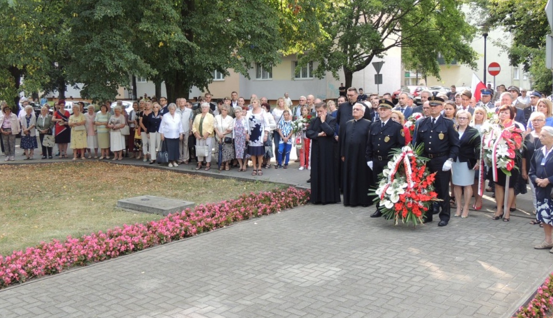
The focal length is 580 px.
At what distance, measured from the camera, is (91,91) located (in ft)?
54.9

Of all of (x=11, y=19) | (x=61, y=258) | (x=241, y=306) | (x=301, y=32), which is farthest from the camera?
(x=301, y=32)

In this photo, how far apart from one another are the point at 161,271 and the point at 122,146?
11491 millimetres

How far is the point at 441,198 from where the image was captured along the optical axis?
9160 millimetres

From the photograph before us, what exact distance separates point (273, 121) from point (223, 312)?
9790mm

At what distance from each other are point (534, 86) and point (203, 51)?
23.0 m

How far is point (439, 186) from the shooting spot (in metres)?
9.20

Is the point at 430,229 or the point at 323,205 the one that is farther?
the point at 323,205

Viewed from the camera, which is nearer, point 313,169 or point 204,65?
point 313,169

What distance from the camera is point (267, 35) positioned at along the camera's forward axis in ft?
58.5

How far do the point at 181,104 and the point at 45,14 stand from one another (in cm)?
525

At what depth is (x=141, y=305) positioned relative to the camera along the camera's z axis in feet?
19.1

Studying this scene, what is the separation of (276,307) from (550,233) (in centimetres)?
413

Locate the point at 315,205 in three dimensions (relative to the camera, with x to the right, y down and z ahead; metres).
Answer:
(0.75, 0.88, 11.03)

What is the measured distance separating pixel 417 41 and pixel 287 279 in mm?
29255

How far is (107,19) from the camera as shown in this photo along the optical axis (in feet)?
54.8

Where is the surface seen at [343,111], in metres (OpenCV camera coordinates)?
(1.42, -1.00, 12.26)

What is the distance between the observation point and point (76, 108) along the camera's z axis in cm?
1800

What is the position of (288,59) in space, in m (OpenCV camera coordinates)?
(0.90, -7.41, 42.74)

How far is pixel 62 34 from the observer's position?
1792cm

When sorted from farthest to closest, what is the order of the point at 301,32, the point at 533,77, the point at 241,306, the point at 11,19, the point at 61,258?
1. the point at 533,77
2. the point at 301,32
3. the point at 11,19
4. the point at 61,258
5. the point at 241,306

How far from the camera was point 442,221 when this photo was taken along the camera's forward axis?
9163 millimetres

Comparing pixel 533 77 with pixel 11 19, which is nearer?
pixel 11 19
